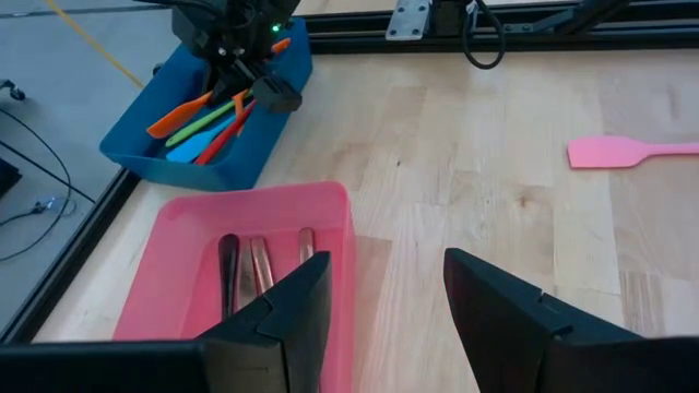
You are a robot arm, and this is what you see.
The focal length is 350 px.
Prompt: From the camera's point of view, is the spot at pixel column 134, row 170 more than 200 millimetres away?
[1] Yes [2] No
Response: [1]

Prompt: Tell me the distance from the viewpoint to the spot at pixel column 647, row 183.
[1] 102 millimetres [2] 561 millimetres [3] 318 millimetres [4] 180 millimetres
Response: [3]

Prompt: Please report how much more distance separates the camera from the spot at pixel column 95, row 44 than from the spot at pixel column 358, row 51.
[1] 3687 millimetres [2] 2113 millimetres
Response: [2]

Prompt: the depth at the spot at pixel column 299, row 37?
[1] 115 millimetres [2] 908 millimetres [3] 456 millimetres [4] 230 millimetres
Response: [3]

